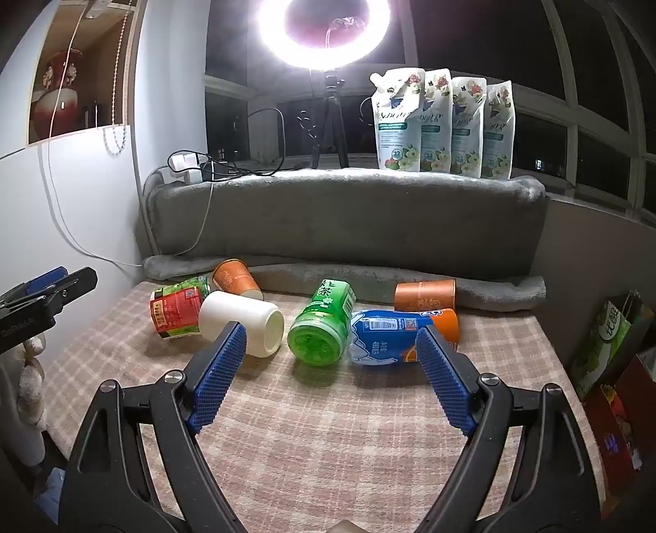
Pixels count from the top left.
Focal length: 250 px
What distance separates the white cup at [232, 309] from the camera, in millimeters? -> About 284 mm from the camera.
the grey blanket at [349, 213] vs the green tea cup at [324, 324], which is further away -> the grey blanket
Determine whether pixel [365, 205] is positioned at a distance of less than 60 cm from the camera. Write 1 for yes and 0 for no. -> 1
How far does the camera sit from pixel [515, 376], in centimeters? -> 22.1 cm or so.
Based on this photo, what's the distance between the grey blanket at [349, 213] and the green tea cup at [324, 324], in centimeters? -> 19.7 cm
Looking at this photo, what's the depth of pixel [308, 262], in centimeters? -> 43.5 cm from the camera.
